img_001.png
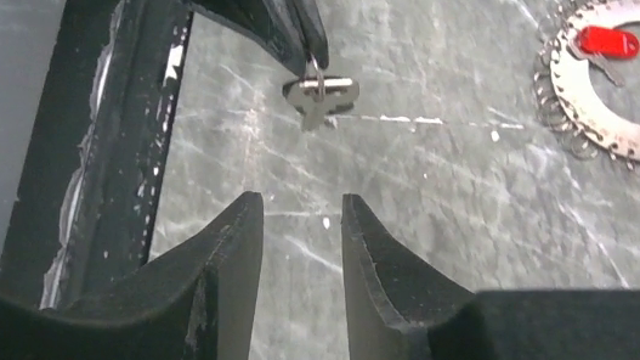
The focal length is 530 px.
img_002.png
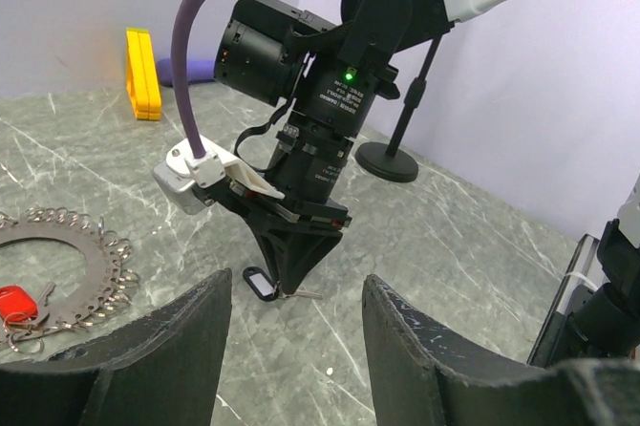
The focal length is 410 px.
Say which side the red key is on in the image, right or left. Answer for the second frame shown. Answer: left
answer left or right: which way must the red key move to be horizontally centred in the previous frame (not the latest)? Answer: left
